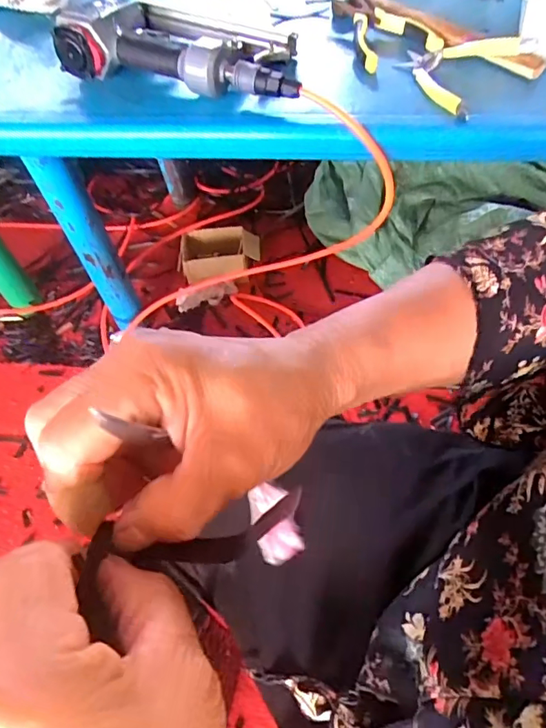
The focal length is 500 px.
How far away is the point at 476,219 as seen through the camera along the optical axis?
3.128 ft

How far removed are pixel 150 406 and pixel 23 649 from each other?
0.071 meters

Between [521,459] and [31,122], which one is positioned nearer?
[521,459]

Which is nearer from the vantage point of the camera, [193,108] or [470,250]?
[470,250]

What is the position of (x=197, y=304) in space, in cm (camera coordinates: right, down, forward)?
(-16.3, -12.8, 106.4)

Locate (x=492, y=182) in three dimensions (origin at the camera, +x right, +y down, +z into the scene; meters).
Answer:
(0.443, -0.367, 1.000)

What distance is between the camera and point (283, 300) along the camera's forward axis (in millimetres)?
1078

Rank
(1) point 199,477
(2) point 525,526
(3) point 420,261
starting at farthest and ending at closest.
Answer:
(3) point 420,261 → (2) point 525,526 → (1) point 199,477

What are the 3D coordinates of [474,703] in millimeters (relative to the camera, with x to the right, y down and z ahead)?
(83, 140, 207)

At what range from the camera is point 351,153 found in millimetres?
535

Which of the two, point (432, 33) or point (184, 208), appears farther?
point (184, 208)

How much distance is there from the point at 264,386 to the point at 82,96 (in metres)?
0.578

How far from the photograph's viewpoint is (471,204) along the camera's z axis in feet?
3.309

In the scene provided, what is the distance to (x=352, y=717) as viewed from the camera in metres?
0.269

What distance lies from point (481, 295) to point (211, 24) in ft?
1.856

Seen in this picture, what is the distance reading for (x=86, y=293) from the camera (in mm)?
1087

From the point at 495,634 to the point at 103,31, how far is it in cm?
67.4

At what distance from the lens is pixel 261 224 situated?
120.3cm

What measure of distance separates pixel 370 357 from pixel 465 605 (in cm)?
13.8

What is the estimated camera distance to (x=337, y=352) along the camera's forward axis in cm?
19.6

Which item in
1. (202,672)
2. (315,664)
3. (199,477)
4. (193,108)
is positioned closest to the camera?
(202,672)

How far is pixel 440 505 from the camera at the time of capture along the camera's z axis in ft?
1.125

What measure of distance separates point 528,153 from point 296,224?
741 millimetres
